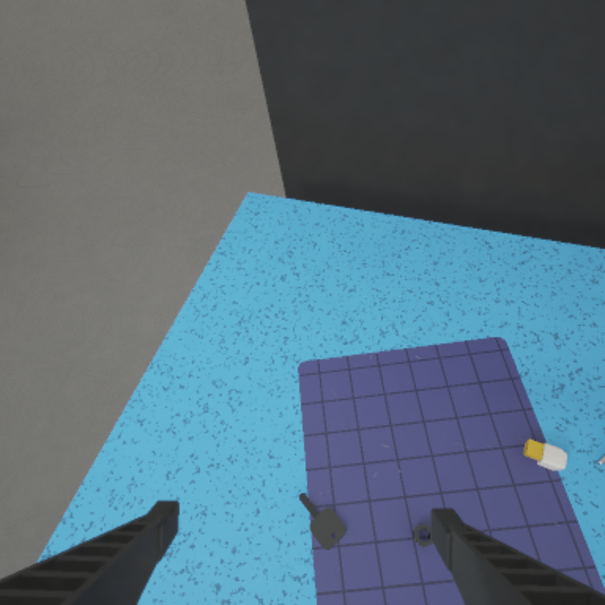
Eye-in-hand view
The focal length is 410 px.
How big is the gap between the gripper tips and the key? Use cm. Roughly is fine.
29 centimetres

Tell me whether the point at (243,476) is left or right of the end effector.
left

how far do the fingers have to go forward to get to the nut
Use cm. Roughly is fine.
24 centimetres

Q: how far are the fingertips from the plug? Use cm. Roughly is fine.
34 centimetres

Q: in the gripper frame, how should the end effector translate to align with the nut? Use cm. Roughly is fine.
right: 9 centimetres, down: 13 centimetres

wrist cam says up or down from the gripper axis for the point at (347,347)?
up

